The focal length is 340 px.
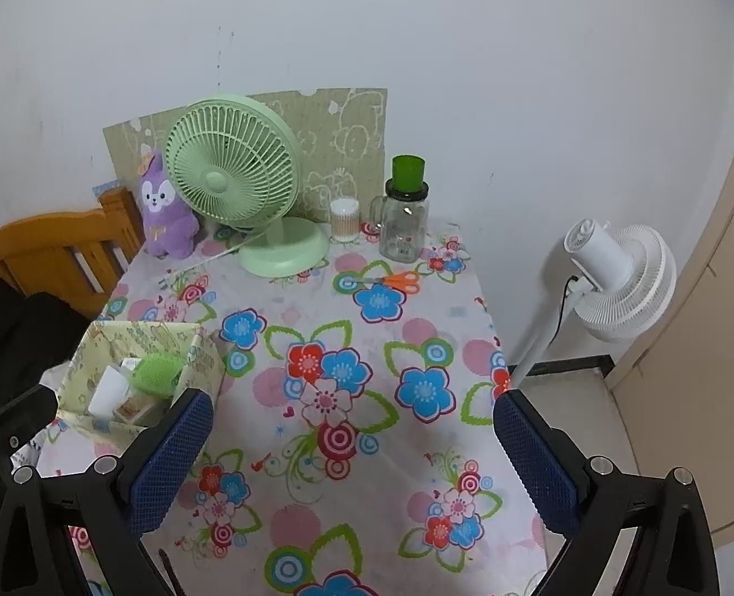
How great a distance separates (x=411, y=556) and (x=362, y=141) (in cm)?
64.5

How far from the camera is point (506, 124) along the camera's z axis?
55.8 centimetres

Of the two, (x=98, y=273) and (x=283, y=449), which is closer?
(x=283, y=449)

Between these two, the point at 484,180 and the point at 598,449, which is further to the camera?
the point at 598,449

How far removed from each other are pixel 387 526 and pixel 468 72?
0.690 metres

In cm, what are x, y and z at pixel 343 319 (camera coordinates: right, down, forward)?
(-3.6, 3.3, 51.6)

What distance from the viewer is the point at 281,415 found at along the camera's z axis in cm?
40.1

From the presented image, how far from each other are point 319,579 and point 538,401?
1.189 meters

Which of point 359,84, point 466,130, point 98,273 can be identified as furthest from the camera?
point 98,273

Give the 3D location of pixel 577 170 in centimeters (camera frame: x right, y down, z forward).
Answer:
(47.7, -28.4, 62.0)

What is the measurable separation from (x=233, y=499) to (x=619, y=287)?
0.785 metres

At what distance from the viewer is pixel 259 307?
0.530m

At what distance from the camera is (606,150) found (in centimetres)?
57.7

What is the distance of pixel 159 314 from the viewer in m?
0.514

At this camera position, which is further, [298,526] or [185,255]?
[185,255]

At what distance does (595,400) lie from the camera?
1164 mm

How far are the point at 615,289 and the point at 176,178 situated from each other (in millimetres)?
848

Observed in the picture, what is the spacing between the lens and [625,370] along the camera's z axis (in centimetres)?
107.4

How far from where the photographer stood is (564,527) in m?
0.058

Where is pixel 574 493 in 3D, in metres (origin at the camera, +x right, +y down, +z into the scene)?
(0.049, 0.046, 0.059)

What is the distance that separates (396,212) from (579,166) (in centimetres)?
46.4

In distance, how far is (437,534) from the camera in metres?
0.299

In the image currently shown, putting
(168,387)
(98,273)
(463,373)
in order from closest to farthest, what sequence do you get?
(168,387), (463,373), (98,273)
